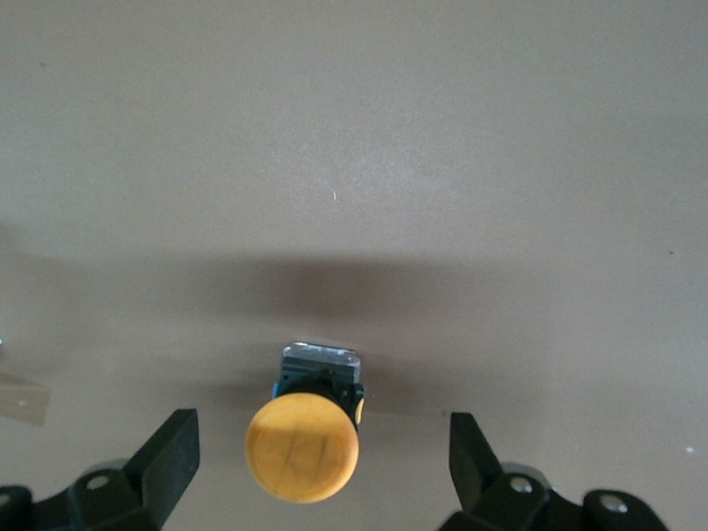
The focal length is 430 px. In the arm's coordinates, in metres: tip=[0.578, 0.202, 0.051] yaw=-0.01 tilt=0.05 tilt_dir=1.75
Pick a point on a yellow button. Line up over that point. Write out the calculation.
Yellow button: at (302, 448)
Going straight down, the gripper lands at: (328, 423)
Error right in the image ≈ -0.007 m
Error up in the image ≈ 0.000 m
Image right, in the arm's axes = (cos(yaw), sin(yaw)) = (cos(-0.01), sin(-0.01)) = (1.000, -0.010)
Image up, in the arm's axes = (-sin(yaw), cos(yaw)) = (0.010, 1.000)
Move = error right * image right + error up * image up = -0.007 * (1.000, -0.010) + 0.000 * (0.010, 1.000) = (-0.007, 0.000) m
Target = tip + move = (0.578, 0.202) + (-0.007, 0.000) = (0.571, 0.202) m
Length of the move = sqrt((-0.007)^2 + 0.000^2) = 0.007 m
Lined up before moving (within 0.02 m)? 0.007 < 0.02, so yes
